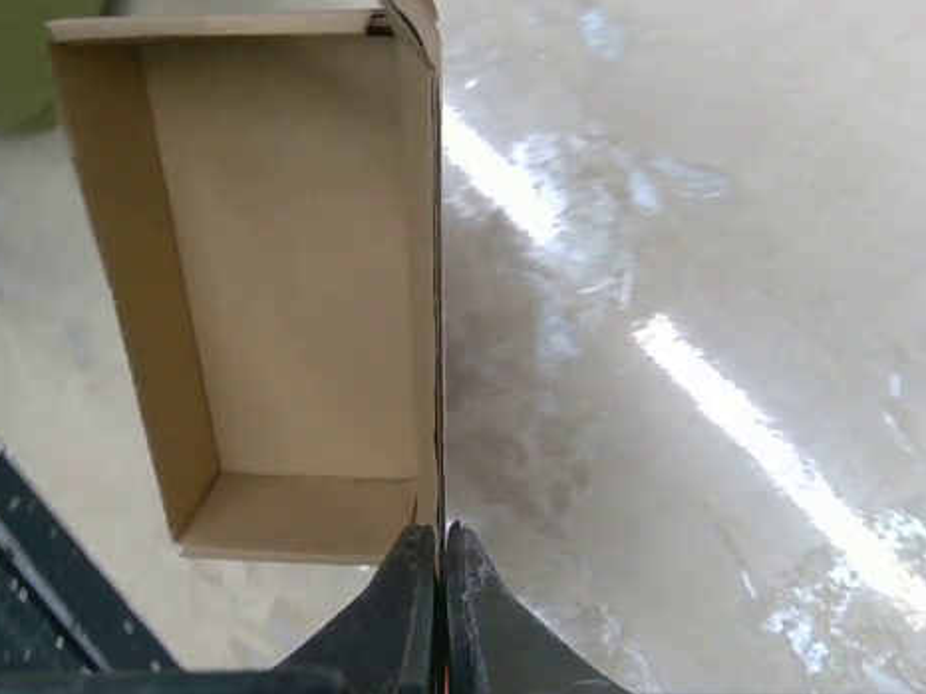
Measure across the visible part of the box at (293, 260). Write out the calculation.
Physical size ≈ 17.9 cm
Edge pixels: (236, 14), (363, 561)
Size in the image = √((363 − 236)² + (561 − 14)²) = 562 px
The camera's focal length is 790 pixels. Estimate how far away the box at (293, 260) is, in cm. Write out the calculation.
Distance = focal length × physical size / size in the image = 790 × 17.9 / 562 = 25.2 cm
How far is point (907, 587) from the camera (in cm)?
31.1
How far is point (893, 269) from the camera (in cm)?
30.9
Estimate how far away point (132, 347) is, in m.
0.25
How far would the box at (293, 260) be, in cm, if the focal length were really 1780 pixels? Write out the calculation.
Distance = focal length × physical size / size in the image = 1780 × 17.9 / 562 = 56.7 cm
